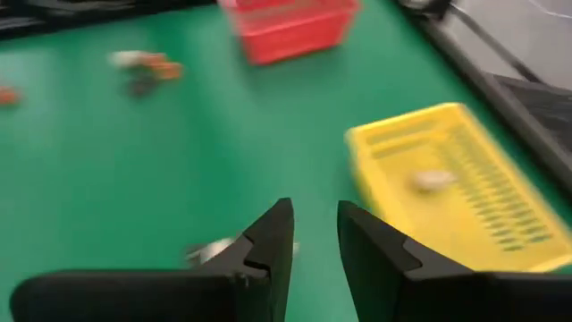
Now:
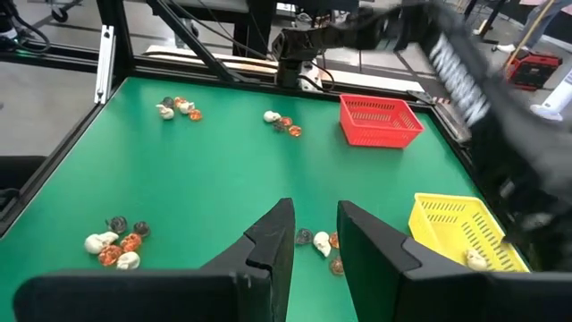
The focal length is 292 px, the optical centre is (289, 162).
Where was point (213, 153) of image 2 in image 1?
[40, 156]
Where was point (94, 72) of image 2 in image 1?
out of view
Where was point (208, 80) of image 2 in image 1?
[14, 27]
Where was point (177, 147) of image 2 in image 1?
out of view
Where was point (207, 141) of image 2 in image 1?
[30, 138]
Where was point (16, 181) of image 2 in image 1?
out of view
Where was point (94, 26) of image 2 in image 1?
out of view
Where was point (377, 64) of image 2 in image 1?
out of view
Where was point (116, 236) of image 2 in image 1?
out of view
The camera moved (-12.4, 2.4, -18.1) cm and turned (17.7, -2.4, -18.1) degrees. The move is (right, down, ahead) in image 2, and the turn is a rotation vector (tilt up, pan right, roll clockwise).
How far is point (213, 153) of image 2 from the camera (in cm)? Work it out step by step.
In image 1: (40, 156)
Lens distortion: small
With the camera's turn undone = (40, 156) rotated by (-17.7, 2.4, 18.1) degrees = (60, 171)
Parallax in x = 60 - 213 = -153 px
Pixels from centre = 60 - 289 = -229 px
Depth = (focal length × move right - pixels from centre × move ahead) / parallax = (292 × (-12.4) - (-229) × (-18.1)) / (-153) = (-3620.8 - 4144.9) / (-153) = -7765.7 / (-153) = 50.8 cm
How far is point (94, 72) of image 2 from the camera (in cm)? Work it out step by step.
In image 1: out of view, so can't triangulate
Depth ≈ 61.0 cm
